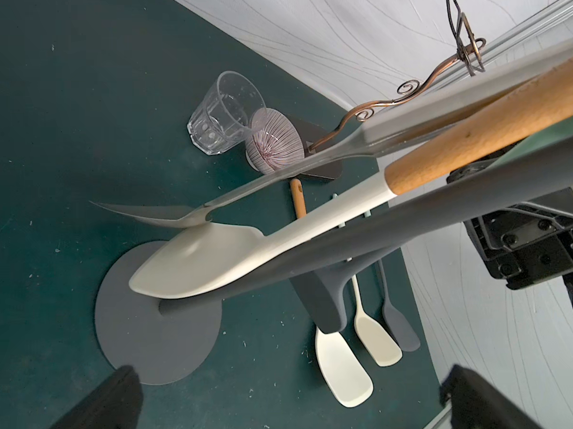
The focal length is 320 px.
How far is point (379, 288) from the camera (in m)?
0.69
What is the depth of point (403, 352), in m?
0.67
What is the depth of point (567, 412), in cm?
63.7
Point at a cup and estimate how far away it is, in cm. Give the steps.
Pixel: (221, 117)
Edge pixels: (203, 151), (250, 82)
Apparent size = √((250 - 203)² + (151 - 82)²) = 83 px
Actual size ≈ 11.2 cm
Distance = focal length × actual size / apparent size = 320 × 11.2 / 83 = 43.2 cm
